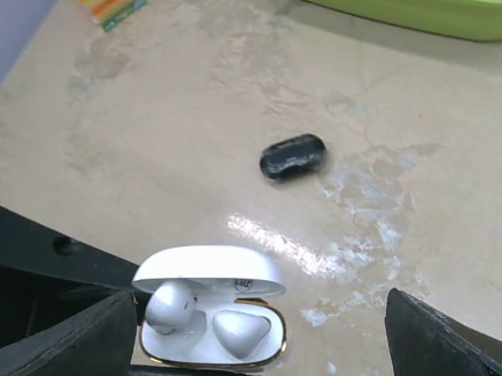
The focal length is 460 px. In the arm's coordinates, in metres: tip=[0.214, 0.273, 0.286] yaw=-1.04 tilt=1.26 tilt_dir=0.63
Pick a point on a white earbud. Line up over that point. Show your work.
White earbud: pixel (239, 331)
Going straight down, the gripper lands at: (264, 305)
Offset right in the image ~ -0.007 m
Offset up in the image ~ -0.010 m
Image right, in the arm's axes = (cos(yaw), sin(yaw)) = (cos(-1.04), sin(-1.04)) = (0.506, -0.862)
Image up, in the arm's axes = (-sin(yaw), cos(yaw)) = (0.862, 0.506)
Move = offset right * image right + offset up * image up = -0.007 * (0.506, -0.862) + (-0.010) * (0.862, 0.506) = (-0.012, 0.001) m
Goal = tip + move = (0.214, 0.273) + (-0.012, 0.001) = (0.202, 0.274) m
Length of the move = sqrt((-0.012)**2 + 0.001**2) = 0.012 m
Already lined up (within 0.02 m)? 0.012 < 0.02, so yes
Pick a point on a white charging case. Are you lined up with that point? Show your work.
White charging case: pixel (228, 277)
Going straight down, the gripper lands at: (264, 305)
Offset right in the image ~ -0.006 m
Offset up in the image ~ 0.006 m
Image right, in the arm's axes = (cos(yaw), sin(yaw)) = (cos(-1.04), sin(-1.04)) = (0.506, -0.862)
Image up, in the arm's axes = (-sin(yaw), cos(yaw)) = (0.862, 0.506)
Move = offset right * image right + offset up * image up = -0.006 * (0.506, -0.862) + 0.006 * (0.862, 0.506) = (0.002, 0.008) m
Goal = tip + move = (0.214, 0.273) + (0.002, 0.008) = (0.216, 0.281) m
Length of the move = sqrt(0.002**2 + 0.008**2) = 0.008 m
Lined up (within 0.02 m)? 0.008 < 0.02, so yes
